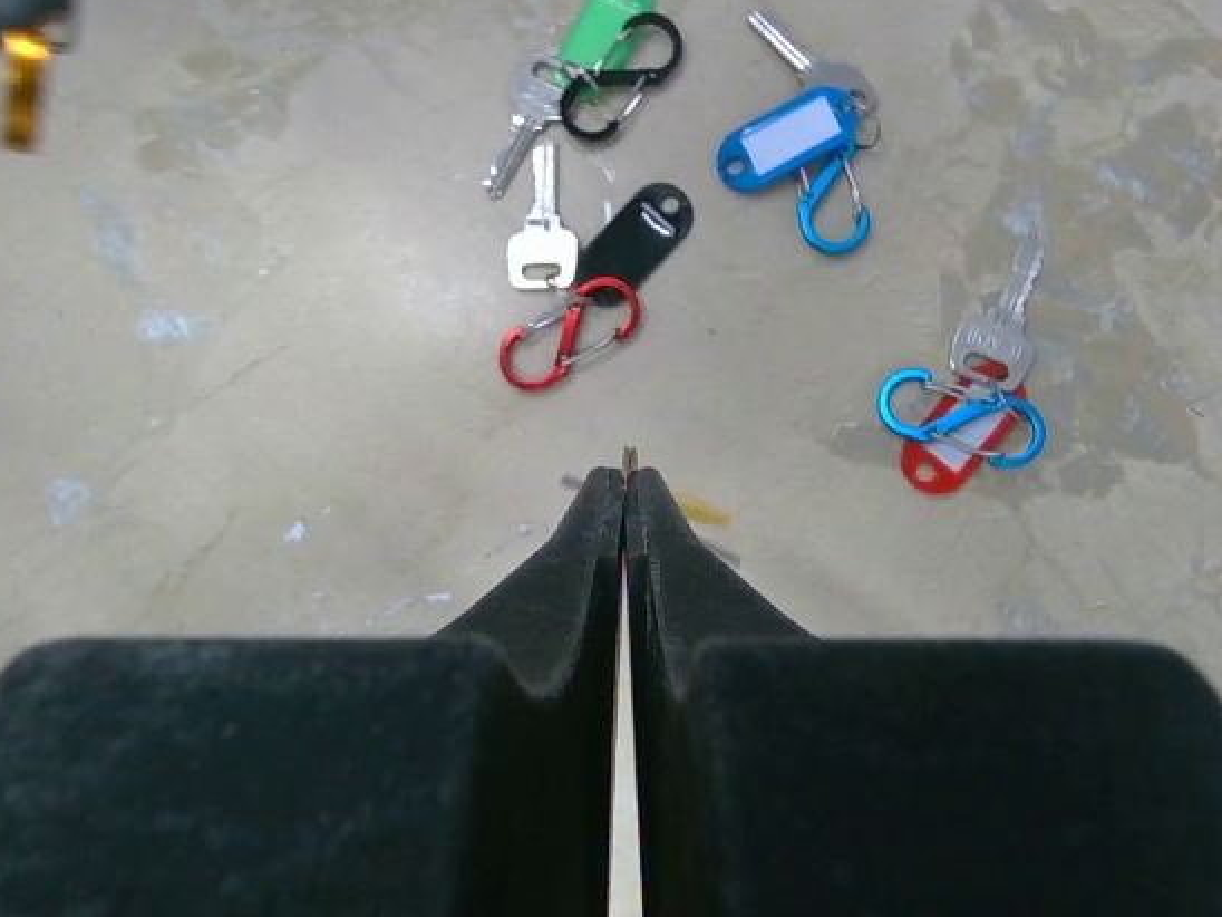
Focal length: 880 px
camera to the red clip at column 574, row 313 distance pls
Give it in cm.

29.1 cm

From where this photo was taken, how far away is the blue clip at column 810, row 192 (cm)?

28.8 cm

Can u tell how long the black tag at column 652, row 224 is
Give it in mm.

39 mm

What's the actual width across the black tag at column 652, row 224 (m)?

0.022 m

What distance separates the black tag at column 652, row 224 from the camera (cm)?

29.6 cm

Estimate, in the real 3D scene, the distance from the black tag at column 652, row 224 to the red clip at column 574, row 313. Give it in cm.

4.0 cm

